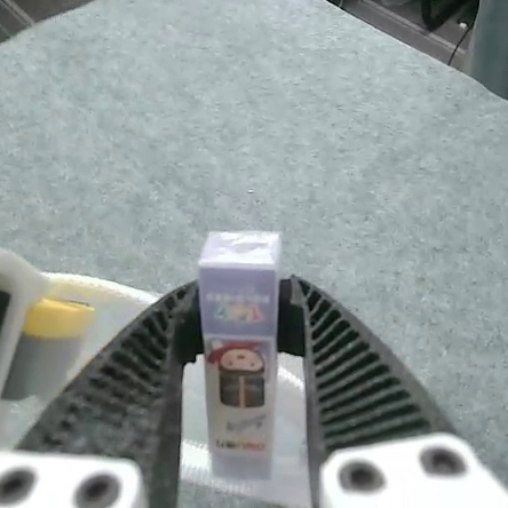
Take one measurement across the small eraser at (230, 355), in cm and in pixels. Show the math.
True size ≈ 1.7 cm
Endpoints: (205, 355), (276, 355)
Size in the image = 276 - 205 = 71 px
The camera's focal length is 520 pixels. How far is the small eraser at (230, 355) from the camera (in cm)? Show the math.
Depth = focal length × true size / size in the image = 520 × 1.7 / 71 = 12.5 cm
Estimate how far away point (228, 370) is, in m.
0.13
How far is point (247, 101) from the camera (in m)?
0.49
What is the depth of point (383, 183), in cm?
42.3
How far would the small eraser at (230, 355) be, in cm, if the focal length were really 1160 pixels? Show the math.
Depth = focal length × true size / size in the image = 1160 × 1.7 / 71 = 27.8 cm
